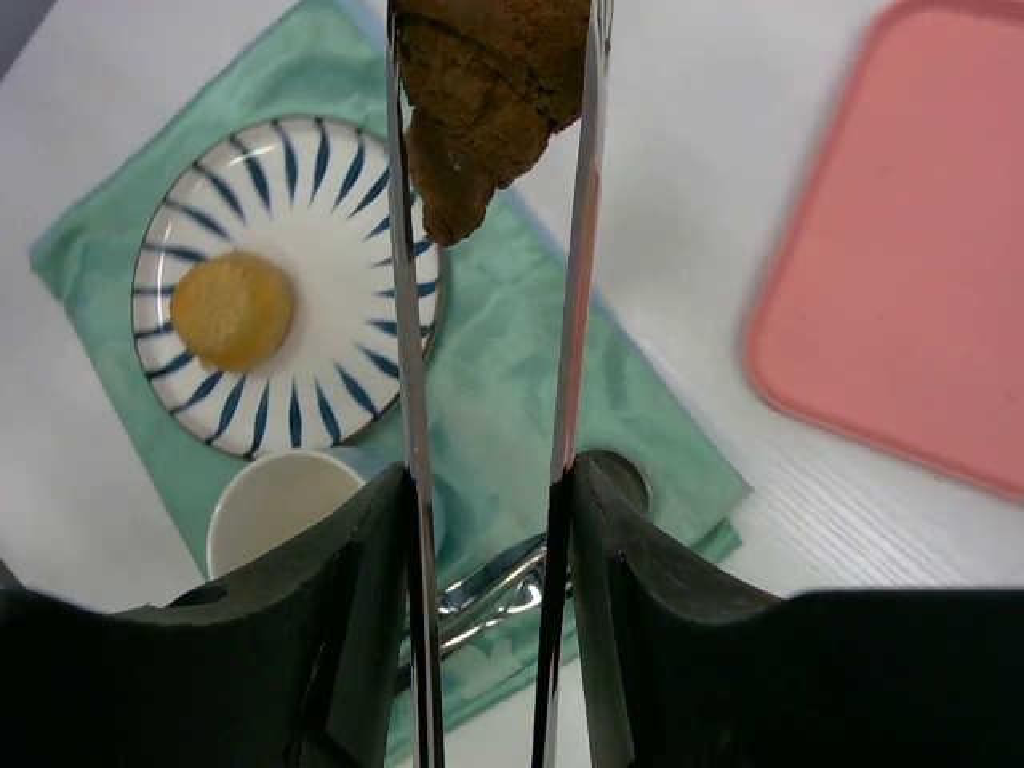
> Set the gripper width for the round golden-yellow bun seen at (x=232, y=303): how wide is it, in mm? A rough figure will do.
Somewhere near 63 millimetres.
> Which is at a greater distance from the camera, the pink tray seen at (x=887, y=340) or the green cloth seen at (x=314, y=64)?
I'd go with the green cloth.
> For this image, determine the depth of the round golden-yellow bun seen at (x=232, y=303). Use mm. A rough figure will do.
Roughly 336 millimetres.
